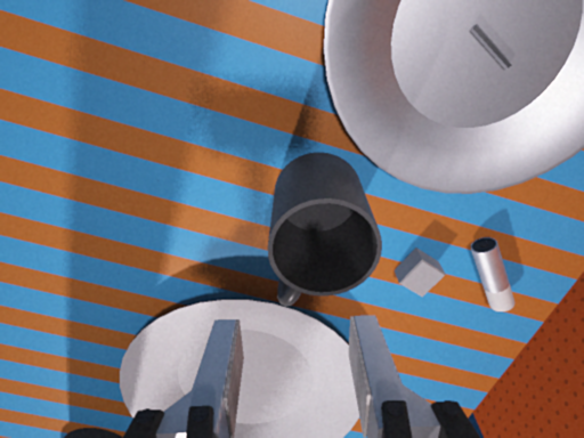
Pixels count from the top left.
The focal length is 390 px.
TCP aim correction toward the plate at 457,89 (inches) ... right: 5 / up: 2
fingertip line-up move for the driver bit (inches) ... right: 5 / up: 4
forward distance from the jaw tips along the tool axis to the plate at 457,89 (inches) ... 7
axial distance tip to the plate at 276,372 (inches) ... 7
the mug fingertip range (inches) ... 7
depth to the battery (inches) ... 13
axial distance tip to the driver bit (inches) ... 7
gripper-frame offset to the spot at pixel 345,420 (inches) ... right: 2 / down: 11 / forward: 6
